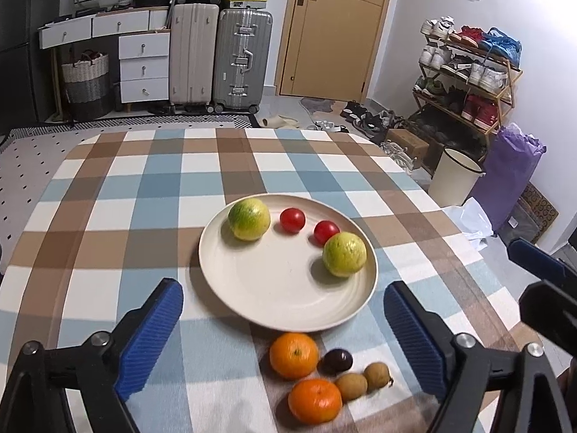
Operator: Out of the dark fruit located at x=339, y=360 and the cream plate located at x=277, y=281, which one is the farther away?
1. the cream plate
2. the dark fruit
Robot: 1
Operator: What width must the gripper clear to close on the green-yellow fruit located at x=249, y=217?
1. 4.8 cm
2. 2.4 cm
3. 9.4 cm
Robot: 1
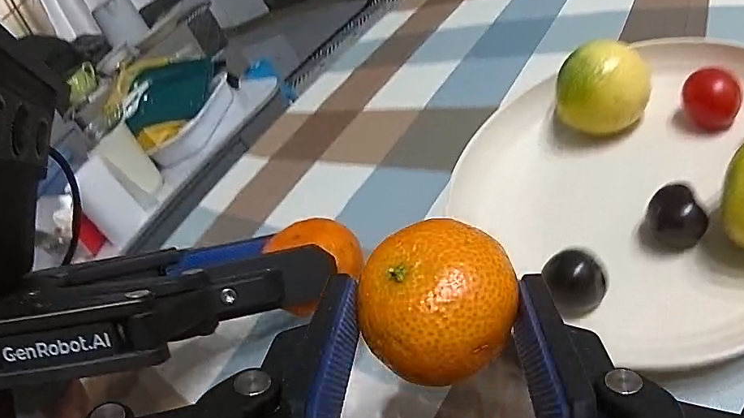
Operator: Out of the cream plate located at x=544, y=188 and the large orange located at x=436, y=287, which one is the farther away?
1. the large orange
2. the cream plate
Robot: 2
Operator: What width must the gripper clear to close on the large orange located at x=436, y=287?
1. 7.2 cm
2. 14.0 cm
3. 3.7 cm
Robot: 3
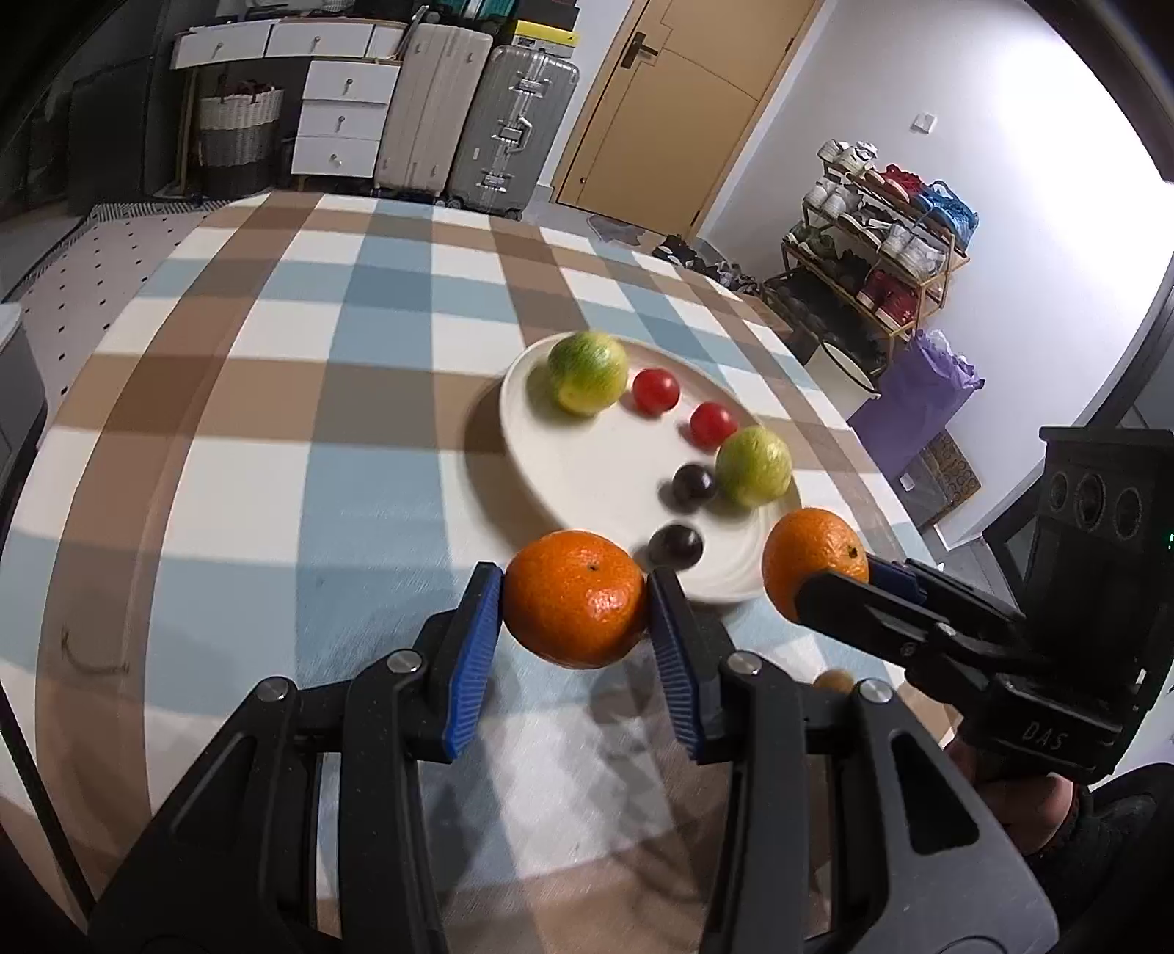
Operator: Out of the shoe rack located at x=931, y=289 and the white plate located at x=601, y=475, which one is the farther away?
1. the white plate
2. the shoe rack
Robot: 2
